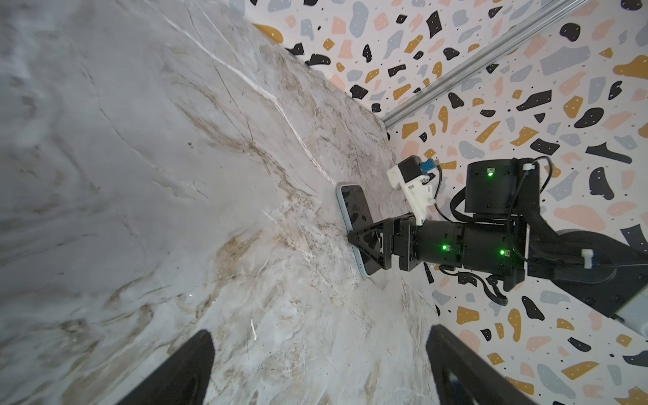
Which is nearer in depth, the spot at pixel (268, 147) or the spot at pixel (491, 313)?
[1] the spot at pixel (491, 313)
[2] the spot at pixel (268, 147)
[2] the spot at pixel (268, 147)

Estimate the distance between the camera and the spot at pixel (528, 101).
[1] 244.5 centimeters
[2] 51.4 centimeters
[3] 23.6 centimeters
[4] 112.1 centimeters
[2] 51.4 centimeters

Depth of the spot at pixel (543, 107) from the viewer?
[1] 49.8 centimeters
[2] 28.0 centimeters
[1] 49.8 centimeters

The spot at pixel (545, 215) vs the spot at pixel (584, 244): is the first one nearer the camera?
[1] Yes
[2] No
[2] No

